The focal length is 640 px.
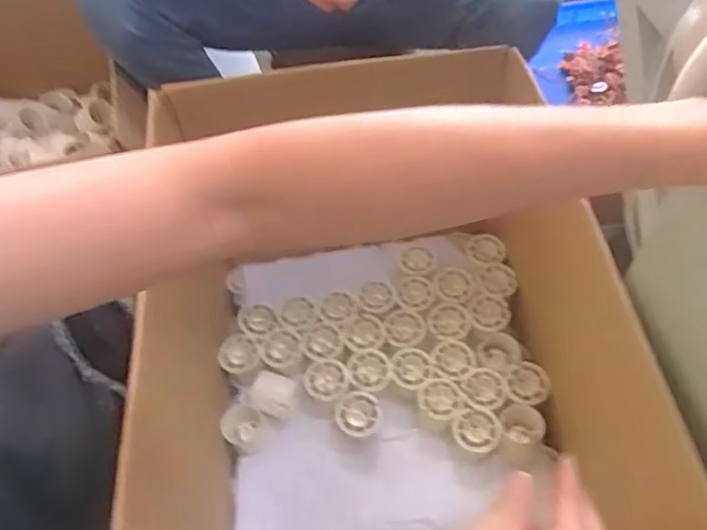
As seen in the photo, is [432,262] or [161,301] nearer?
[161,301]

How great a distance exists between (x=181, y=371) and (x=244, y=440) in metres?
0.181

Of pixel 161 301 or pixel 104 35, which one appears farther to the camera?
pixel 104 35

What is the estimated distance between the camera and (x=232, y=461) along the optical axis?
2.708ft

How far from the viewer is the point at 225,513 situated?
76.8 cm

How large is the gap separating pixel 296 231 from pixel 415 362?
1.718ft

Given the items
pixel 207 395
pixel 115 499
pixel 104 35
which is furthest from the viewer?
pixel 104 35

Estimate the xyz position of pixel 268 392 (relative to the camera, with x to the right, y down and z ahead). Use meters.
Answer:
(-0.109, 0.163, 0.827)

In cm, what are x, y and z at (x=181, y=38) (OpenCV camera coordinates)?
(-24.0, -31.7, 91.0)

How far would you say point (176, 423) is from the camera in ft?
2.110

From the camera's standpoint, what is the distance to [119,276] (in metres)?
0.322

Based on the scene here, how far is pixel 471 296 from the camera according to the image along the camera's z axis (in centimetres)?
87.2

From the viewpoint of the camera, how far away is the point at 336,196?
33.1cm

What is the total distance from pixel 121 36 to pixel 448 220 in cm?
73.1

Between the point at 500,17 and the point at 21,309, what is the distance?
70.7 cm

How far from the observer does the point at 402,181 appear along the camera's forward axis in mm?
324

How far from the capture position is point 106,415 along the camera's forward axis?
521 mm

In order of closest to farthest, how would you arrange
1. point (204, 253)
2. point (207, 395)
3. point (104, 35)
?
point (204, 253) → point (207, 395) → point (104, 35)

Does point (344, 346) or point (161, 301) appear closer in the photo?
point (161, 301)

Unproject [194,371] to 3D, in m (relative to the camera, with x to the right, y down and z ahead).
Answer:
(-0.180, 0.122, 0.740)

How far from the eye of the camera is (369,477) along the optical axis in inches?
31.56

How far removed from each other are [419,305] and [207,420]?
312 mm

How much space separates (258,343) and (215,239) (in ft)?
1.791
